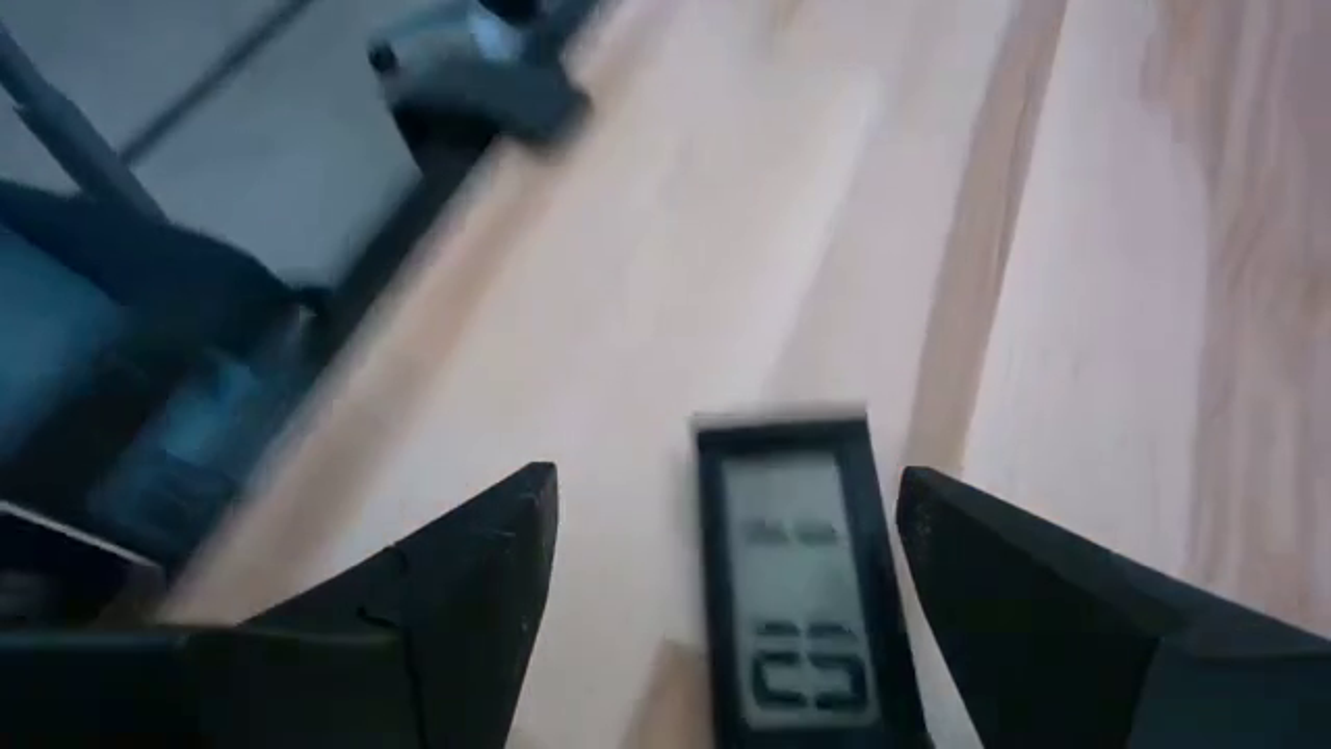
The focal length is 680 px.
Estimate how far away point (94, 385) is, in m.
0.128
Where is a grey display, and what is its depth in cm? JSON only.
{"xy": [801, 637], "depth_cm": 11.4}
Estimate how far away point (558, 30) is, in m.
0.221
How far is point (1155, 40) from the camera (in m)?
0.198
